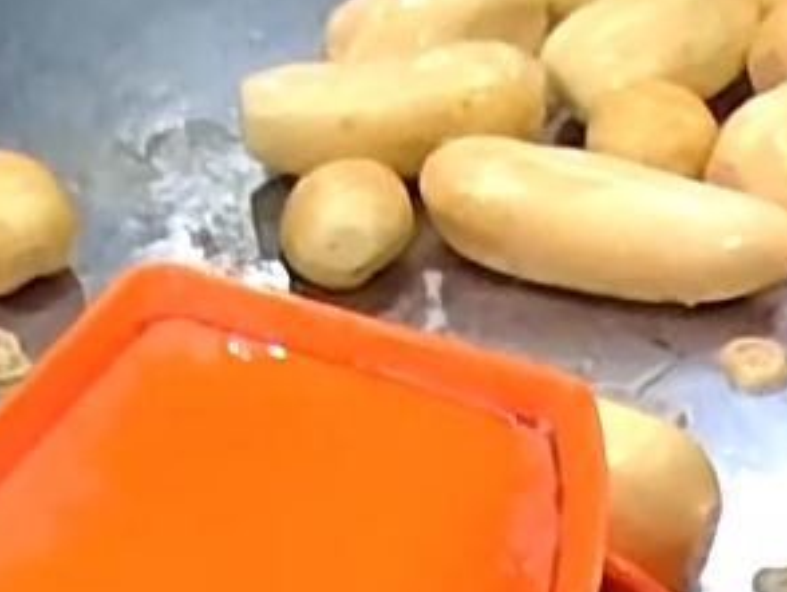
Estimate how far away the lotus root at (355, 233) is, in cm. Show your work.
Edge pixels: (278, 225), (416, 225)
Physical size: about 6.7 cm
Size in the image = 416 - 278 = 138 px
Focal length: about 1590 px
Depth = focal length * physical size / size in the image = 1590 * 6.7 / 138 = 77.2 cm
